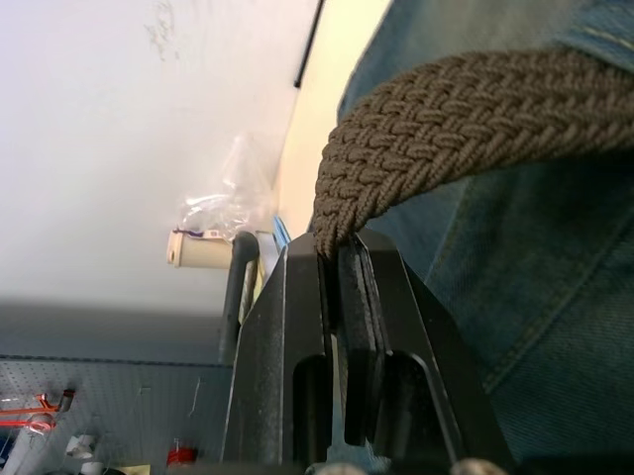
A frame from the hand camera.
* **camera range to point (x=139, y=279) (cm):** 89.0
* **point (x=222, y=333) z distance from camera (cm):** 62.6
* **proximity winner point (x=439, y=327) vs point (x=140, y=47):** point (x=439, y=327)
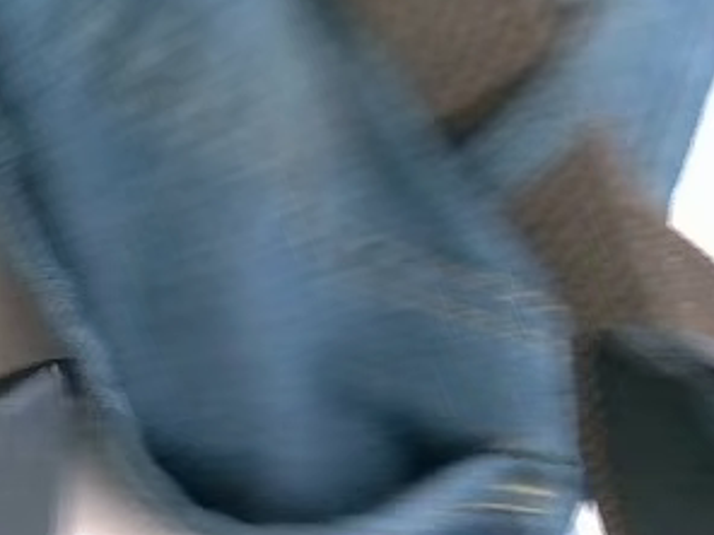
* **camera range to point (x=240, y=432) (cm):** 11.2
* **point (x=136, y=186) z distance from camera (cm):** 10.2
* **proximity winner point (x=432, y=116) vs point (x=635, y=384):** point (x=635, y=384)
